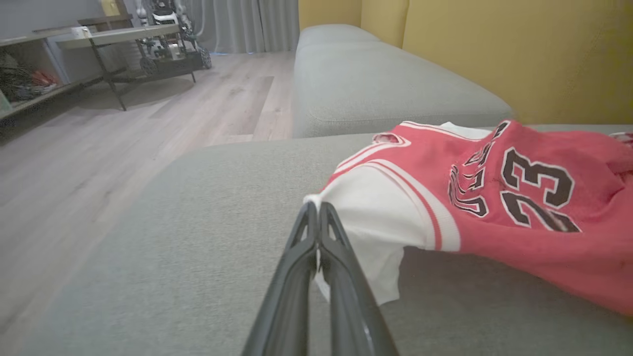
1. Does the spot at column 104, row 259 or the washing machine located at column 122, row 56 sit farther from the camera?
This photo doesn't show any washing machine.
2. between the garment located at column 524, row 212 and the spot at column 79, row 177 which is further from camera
the spot at column 79, row 177
